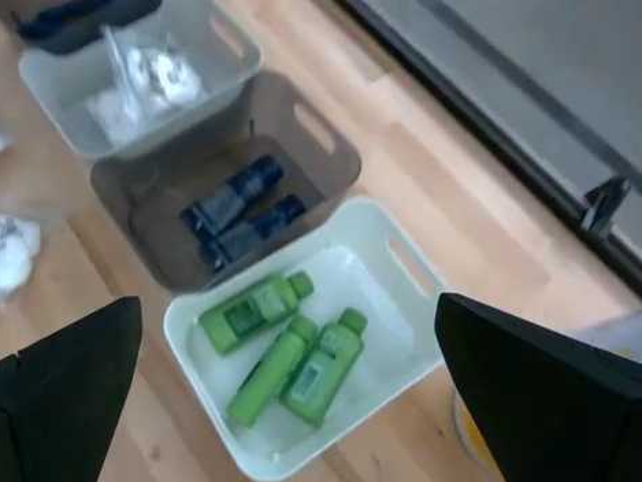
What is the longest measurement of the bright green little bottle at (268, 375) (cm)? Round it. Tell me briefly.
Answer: Around 10 centimeters long.
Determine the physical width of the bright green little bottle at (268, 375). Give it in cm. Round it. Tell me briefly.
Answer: Maybe 3 centimeters.
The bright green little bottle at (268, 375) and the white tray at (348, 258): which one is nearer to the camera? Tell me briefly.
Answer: That's the bright green little bottle.
